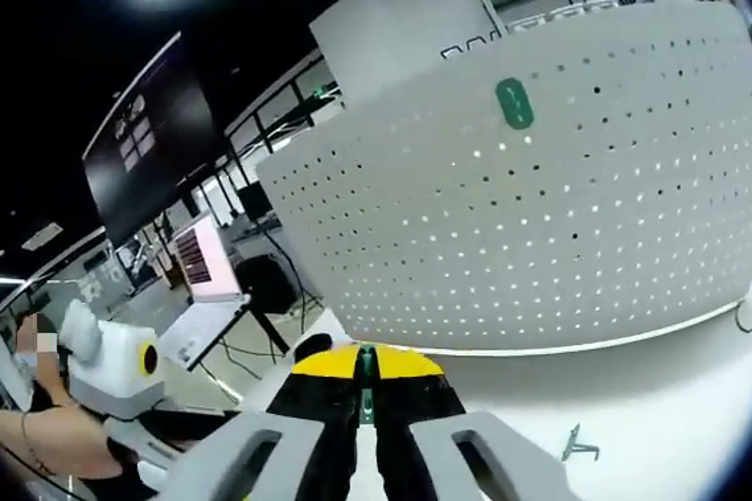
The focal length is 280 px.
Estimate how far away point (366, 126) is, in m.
0.28
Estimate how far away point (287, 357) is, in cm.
54.2
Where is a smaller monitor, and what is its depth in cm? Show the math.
Pixel: (253, 194)
Edge pixels: (247, 186), (262, 216)
Span in pixels = √((262 - 247)² + (216 - 186)²) = 34 px
Actual span ≈ 33.6 cm
Depth = focal length × actual span / span in pixels = 280 × 33.6 / 34 = 276.7 cm
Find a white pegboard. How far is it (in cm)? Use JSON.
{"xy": [448, 228], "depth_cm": 28.9}
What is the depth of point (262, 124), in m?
4.45
